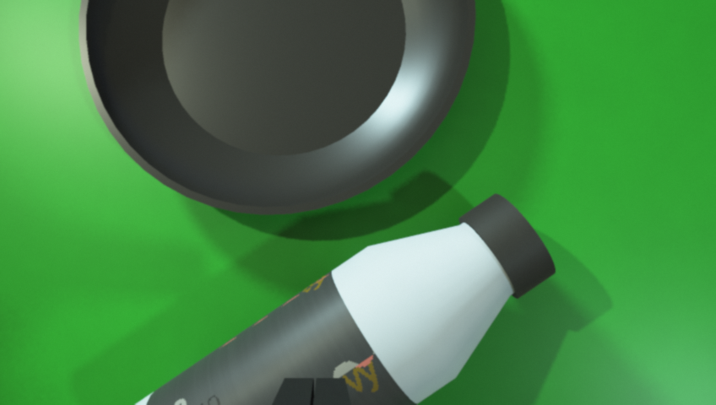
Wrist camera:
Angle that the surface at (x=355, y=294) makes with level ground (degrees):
37
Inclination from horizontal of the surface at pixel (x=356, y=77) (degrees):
0
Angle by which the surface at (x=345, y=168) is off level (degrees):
34
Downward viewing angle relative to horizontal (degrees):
84
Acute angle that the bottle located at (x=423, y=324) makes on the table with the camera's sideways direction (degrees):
34
